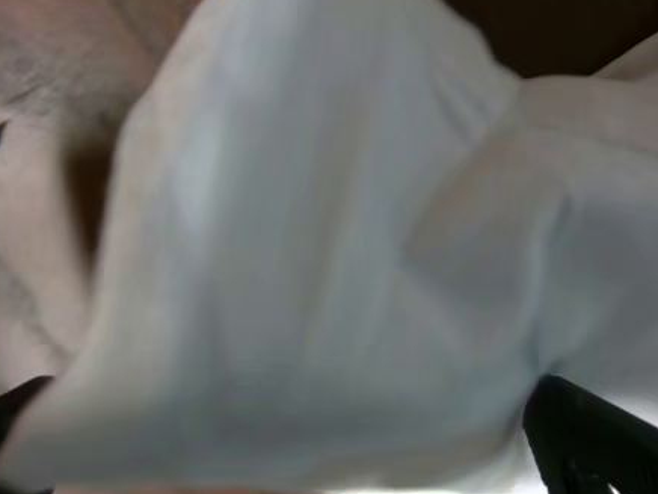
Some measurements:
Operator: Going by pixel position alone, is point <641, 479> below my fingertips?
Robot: yes
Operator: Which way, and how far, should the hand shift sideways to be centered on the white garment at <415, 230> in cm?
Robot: right 2.6
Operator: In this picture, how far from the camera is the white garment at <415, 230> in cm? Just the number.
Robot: 10.6
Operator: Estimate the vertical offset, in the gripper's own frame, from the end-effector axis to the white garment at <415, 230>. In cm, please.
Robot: up 2.6
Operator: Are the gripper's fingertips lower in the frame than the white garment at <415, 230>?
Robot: yes
